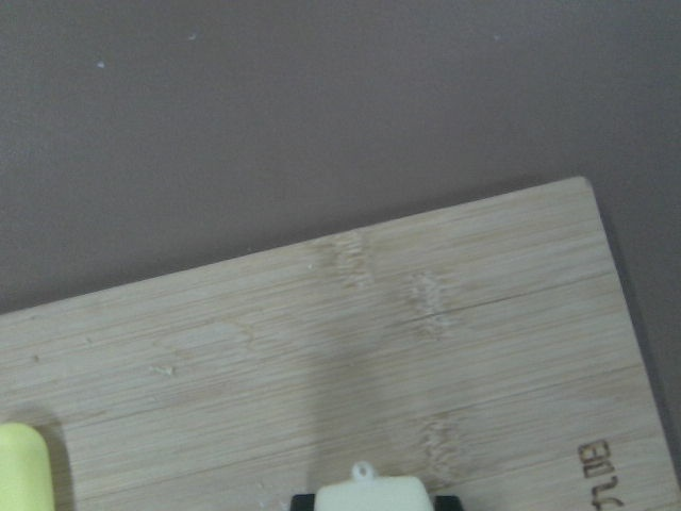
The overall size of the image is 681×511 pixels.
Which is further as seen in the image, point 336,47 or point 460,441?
point 336,47

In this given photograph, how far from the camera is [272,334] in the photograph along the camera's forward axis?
0.526 feet

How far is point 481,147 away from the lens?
0.18 metres

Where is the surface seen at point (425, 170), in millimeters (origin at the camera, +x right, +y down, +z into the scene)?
(31, -32, 181)

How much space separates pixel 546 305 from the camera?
162 millimetres

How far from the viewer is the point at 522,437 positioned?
157 mm

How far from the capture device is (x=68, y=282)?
177mm

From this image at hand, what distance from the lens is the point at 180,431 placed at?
15.7cm

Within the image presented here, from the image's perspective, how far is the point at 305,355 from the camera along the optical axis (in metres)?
0.16

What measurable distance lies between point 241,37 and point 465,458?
0.551 feet

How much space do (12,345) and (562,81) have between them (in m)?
0.21

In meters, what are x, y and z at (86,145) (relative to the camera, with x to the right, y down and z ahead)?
(-0.094, -0.042, 0.182)

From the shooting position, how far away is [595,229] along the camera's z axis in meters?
0.16

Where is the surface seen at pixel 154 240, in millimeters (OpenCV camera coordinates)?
(-67, -7, 179)

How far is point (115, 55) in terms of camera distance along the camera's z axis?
18.6cm

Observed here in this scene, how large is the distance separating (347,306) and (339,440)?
4.2 cm

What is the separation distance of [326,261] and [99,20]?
0.13 meters

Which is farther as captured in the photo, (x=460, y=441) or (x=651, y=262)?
(x=651, y=262)

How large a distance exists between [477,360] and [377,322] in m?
0.03

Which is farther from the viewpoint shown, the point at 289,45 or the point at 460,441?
the point at 289,45

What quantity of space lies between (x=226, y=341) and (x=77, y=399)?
51 millimetres
